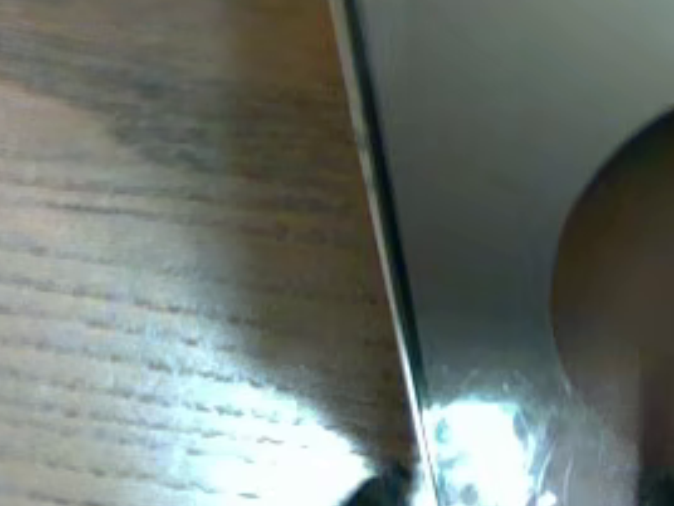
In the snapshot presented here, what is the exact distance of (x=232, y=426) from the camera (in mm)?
103

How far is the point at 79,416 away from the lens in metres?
0.10

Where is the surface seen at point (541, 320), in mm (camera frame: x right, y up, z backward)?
(21, -7, -83)

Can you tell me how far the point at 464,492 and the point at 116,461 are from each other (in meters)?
0.04

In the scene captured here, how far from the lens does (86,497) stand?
0.362ft

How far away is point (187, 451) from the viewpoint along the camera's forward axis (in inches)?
4.15

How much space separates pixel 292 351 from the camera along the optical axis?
3.83 inches

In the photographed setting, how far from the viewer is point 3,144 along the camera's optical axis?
92 millimetres

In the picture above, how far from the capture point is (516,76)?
7.3 cm

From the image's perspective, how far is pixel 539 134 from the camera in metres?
0.07

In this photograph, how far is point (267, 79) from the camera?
0.09 m

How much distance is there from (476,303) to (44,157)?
1.83 inches

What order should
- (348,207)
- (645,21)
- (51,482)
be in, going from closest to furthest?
(645,21) < (348,207) < (51,482)

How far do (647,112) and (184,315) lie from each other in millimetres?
55

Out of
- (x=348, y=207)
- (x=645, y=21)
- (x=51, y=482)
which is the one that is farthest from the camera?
(x=51, y=482)

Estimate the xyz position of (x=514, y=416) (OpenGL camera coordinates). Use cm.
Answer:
(2.0, -1.8, -8.9)

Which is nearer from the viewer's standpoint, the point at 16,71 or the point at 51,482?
the point at 16,71

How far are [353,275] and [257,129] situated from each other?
0.061ft

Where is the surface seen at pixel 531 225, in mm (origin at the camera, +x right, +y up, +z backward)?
(19, 3, -79)

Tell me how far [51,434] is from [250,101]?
49 mm

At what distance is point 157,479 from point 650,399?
61mm

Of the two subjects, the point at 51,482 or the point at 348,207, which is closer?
the point at 348,207

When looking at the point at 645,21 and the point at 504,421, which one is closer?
the point at 645,21
